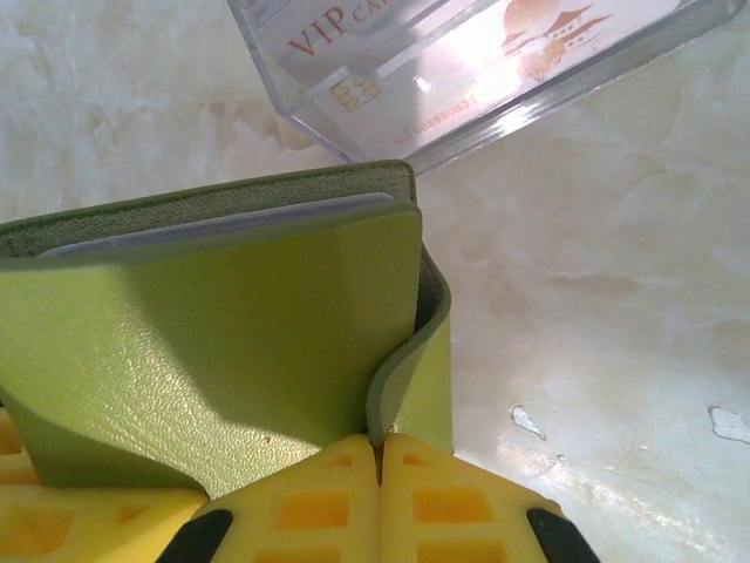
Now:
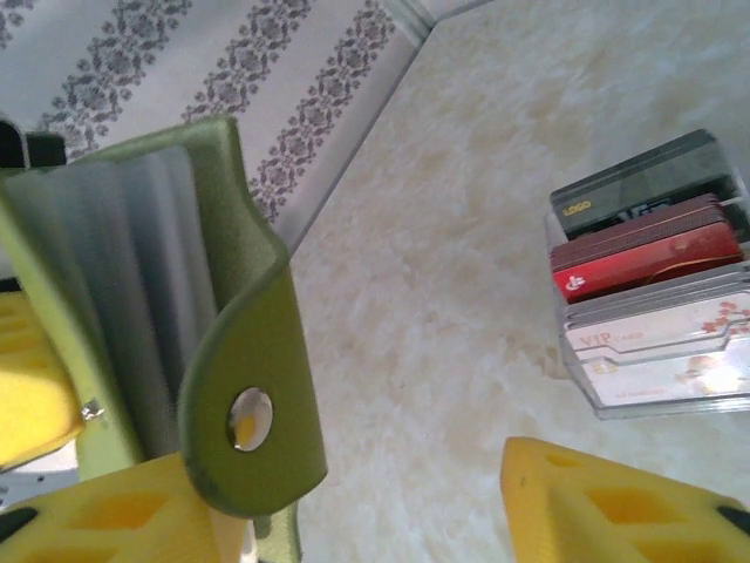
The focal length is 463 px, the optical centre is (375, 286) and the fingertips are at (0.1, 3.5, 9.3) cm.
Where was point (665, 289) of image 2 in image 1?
out of view
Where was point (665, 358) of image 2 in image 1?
[458, 23]
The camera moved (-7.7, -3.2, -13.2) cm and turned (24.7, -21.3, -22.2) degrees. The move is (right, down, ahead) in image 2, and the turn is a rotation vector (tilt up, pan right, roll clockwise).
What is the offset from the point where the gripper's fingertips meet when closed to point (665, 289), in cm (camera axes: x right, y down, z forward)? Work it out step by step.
Same point in image 1: out of view, so can't triangulate
Depth ≈ 22.7 cm
Right of the camera ≈ 14.4 cm
Down from the camera ≈ 0.1 cm
From the fingertips = (right, down, depth) - fingertips = (14.4, 0.1, 22.7) - (0.1, 3.5, 9.3) = (14.3, -3.4, 13.4) cm
Is that point where the fingertips would close? no
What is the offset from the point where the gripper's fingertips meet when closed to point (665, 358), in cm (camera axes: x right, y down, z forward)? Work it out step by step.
Same point in image 1: (458, 23)
Lens distortion: small
Without the rotation = (458, 23) rotated by (-24.7, 21.3, 22.2) degrees = (697, 306)
Disparity in y = 306 - 358 = -52 px
Pixels from centre = 306 - 286 = 20 px
Depth = (focal length × move down - pixels from centre × move ahead) / disparity = (463 × (-3.2) - 20 × (-13.2)) / (-52) = (-1481.6 - (-264)) / (-52) = -1217.6 / (-52) = 23.4 cm
Right of the camera ≈ 14.8 cm
Down from the camera ≈ 3.7 cm
From the fingertips = (right, down, depth) - fingertips = (14.8, 3.7, 23.4) - (0.1, 3.5, 9.3) = (14.7, 0.2, 14.1) cm
Is that point where the fingertips would close? no
